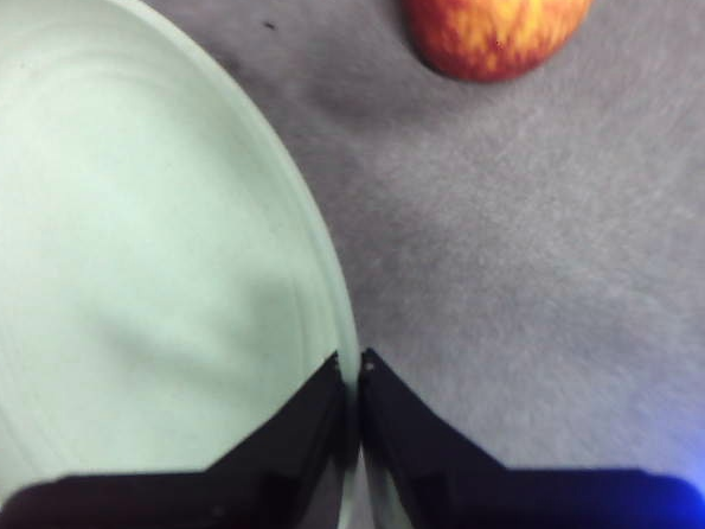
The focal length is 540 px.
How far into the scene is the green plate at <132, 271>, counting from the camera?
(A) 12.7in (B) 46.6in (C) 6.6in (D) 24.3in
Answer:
C
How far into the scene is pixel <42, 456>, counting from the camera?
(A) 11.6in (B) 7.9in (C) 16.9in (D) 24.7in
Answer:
B
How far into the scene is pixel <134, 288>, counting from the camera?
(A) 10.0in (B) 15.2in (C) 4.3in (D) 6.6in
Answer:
D
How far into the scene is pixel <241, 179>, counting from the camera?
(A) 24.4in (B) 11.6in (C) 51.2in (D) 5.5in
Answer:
D
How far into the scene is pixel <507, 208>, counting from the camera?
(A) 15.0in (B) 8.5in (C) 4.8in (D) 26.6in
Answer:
B
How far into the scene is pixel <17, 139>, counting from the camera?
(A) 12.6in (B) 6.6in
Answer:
B
